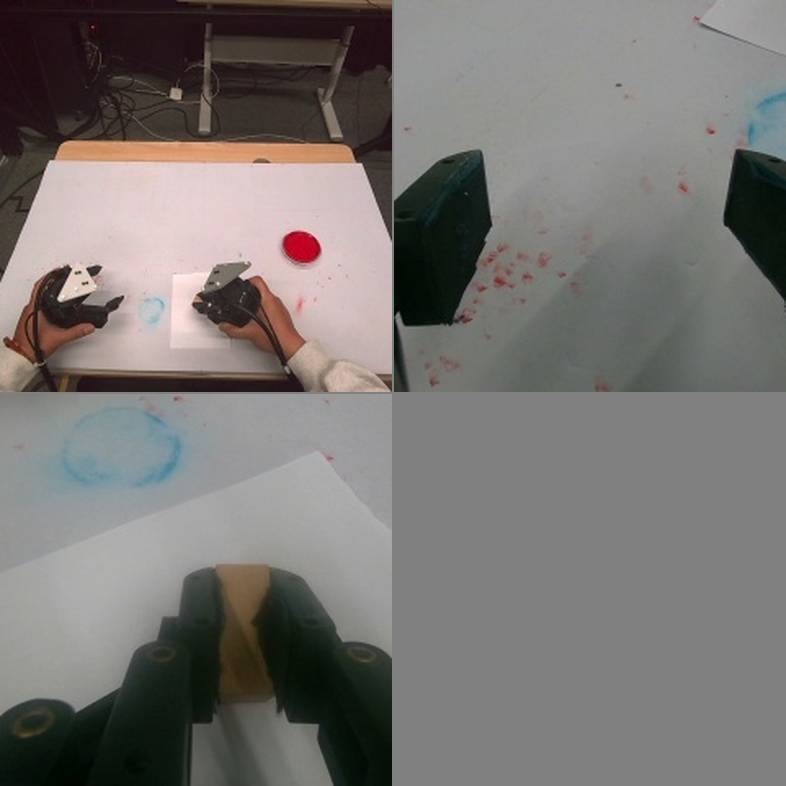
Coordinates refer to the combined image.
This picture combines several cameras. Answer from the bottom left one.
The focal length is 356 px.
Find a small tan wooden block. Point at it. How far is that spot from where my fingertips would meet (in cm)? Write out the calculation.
Where the fingertips would meet: at (239, 610), depth ≈ 11.2 cm
Small tan wooden block: at (242, 639), depth ≈ 9.1 cm
Ahead = object depth - fingertip depth = 9.1 - 11.2 = -2.1 cm
Right of the fingertips ≈ -0.1 cm
Down from the fingertips ≈ 0.6 cm
Total distance = √(ahead² + right² + down²) = √((-2.1)² + (-0.1)² + 0.6²) = 2.2 cm
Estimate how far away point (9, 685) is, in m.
0.107
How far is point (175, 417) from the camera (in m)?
0.153
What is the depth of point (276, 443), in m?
0.148
